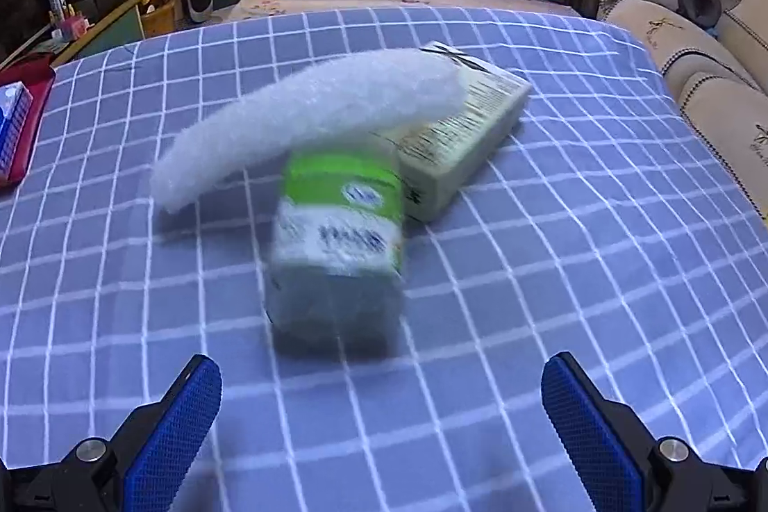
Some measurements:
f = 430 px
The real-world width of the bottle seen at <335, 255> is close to 4.1 centimetres.
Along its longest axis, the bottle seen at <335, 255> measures 7.7 centimetres.
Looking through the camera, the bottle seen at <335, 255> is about 12.6 centimetres away.
